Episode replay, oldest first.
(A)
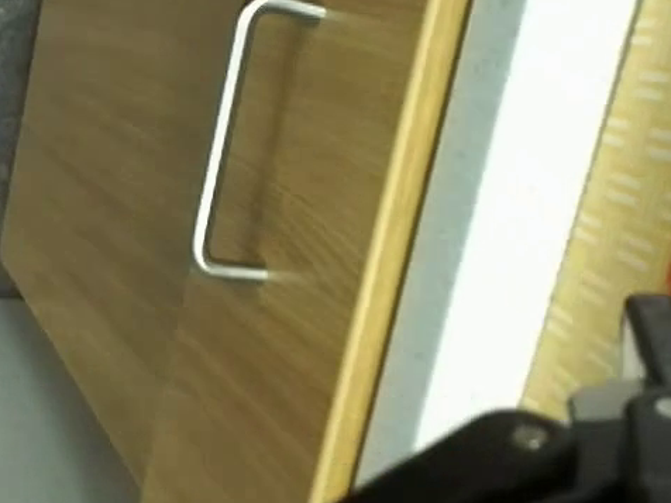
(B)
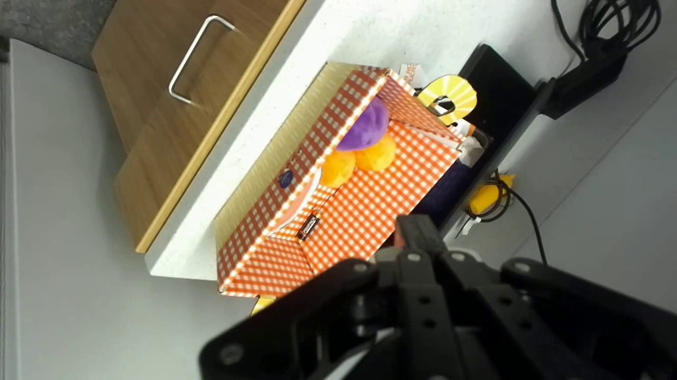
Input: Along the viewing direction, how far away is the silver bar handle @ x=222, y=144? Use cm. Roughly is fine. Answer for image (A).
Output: 39 centimetres
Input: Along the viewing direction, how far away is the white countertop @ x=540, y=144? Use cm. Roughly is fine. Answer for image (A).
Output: 31 centimetres
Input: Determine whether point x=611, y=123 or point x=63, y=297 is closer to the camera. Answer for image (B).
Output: point x=63, y=297
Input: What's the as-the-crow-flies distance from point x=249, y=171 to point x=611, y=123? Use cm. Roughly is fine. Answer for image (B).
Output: 68 centimetres
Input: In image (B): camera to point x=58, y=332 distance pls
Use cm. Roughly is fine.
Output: 41 centimetres
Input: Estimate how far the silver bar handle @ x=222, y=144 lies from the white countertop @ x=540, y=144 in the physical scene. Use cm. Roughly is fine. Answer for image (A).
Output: 13 centimetres
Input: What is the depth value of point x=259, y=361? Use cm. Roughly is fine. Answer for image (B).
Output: 9 centimetres
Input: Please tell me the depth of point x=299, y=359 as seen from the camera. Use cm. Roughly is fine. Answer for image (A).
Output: 37 centimetres
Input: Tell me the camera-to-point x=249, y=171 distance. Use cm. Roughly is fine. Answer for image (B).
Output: 43 centimetres
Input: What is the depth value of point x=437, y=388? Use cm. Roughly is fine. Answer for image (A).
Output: 32 centimetres
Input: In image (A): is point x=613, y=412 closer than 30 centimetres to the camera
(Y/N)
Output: Y
